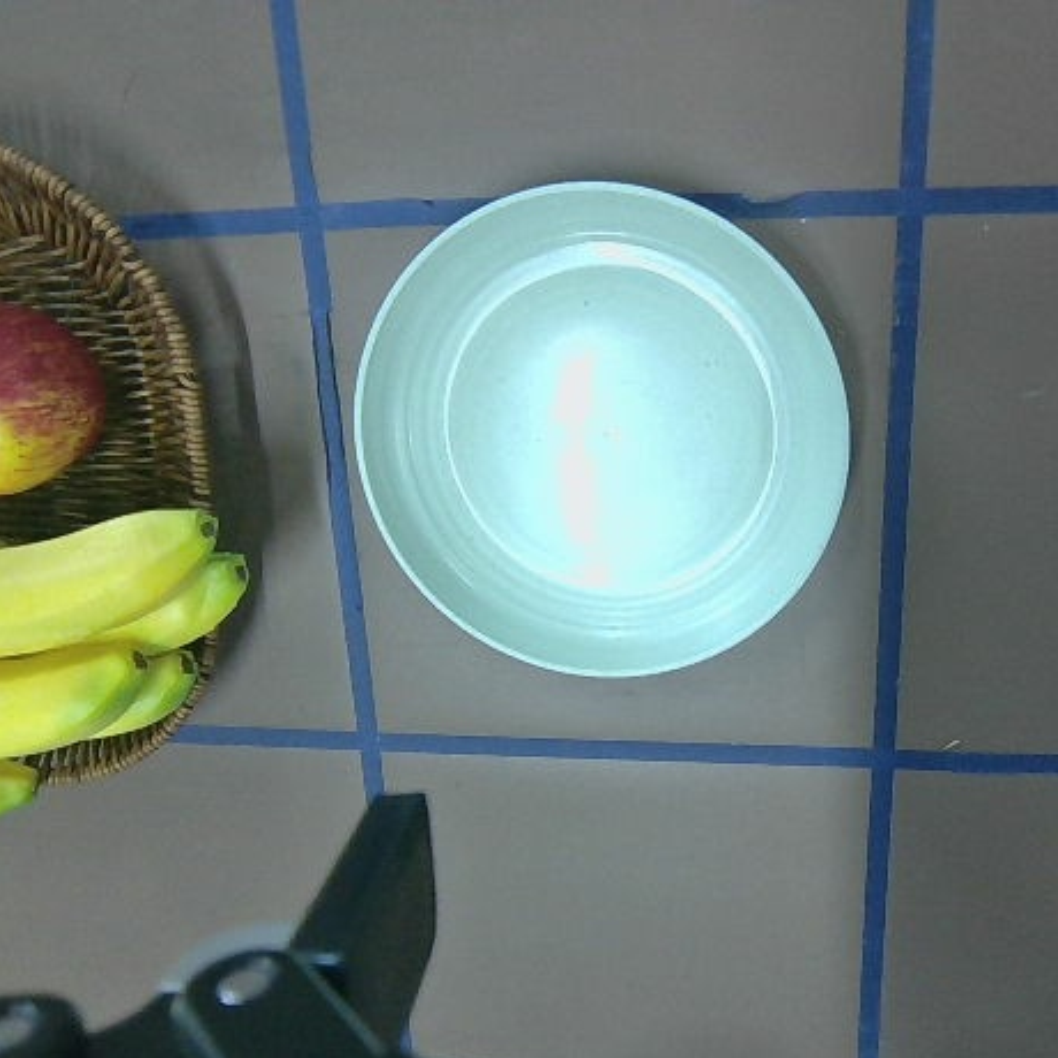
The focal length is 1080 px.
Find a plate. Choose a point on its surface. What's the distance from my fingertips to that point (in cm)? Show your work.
Where the fingertips would meet: at (753, 809), depth ≈ 15.9 cm
Plate: at (603, 401), depth ≈ 43.7 cm
Ahead = object depth - fingertip depth = 43.7 - 15.9 = 27.8 cm
Right of the fingertips ≈ -4.1 cm
Down from the fingertips ≈ -9.9 cm
Total distance = √(ahead² + right² + down²) = √(27.8² + (-4.1)² + (-9.9)²) = 29.8 cm
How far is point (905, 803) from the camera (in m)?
0.49
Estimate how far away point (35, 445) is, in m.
0.41
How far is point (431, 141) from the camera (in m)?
0.42
